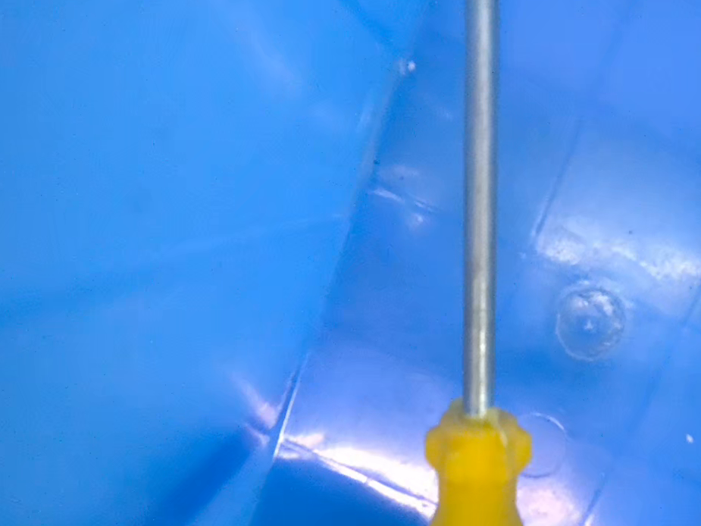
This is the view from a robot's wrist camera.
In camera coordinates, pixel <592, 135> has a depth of 11 centimetres.
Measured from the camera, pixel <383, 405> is 13 centimetres away.
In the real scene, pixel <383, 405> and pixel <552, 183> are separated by 7 centimetres, point to point.
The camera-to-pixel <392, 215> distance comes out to 12 centimetres.
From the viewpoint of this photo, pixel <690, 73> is 10 centimetres away.
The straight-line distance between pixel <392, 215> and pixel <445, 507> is 7 centimetres.
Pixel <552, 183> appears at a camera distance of 11 centimetres.
